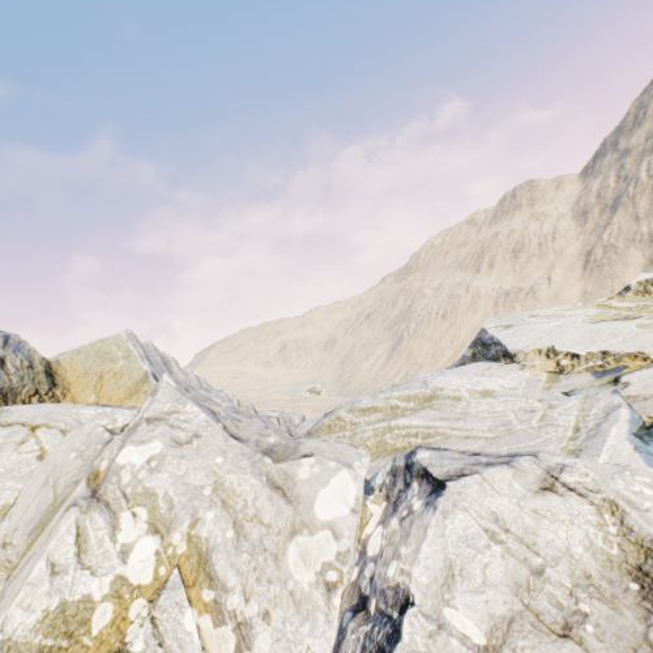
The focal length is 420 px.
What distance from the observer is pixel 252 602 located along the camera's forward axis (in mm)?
5090

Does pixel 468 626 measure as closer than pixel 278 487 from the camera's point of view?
Yes

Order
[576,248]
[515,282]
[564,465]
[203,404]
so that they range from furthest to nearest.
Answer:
[515,282], [576,248], [203,404], [564,465]

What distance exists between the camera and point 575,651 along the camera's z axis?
15.3 feet

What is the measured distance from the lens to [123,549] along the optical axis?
5726mm

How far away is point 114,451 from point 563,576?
6.82 meters

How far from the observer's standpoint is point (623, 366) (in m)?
12.2

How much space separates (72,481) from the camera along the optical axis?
7.47m

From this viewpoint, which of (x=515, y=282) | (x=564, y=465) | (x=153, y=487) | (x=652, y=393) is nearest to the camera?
(x=564, y=465)

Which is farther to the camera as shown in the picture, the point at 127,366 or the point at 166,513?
the point at 127,366

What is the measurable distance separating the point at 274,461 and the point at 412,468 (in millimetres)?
2245

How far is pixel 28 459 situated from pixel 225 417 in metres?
5.40

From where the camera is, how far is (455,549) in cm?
542

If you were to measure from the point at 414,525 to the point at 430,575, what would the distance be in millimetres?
782

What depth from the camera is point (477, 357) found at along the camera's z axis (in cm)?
1755

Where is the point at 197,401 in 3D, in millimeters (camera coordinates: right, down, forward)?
(-2606, 1494, 8563)

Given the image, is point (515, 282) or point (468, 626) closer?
point (468, 626)

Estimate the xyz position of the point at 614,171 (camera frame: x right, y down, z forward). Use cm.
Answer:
(4898, -2647, 6984)

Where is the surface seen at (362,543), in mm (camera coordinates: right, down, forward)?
(587, 3551, 7168)

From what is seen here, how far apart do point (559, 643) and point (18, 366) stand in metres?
16.4

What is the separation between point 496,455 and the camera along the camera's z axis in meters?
6.60

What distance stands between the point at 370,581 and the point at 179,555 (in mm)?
2672

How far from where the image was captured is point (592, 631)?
4771 mm
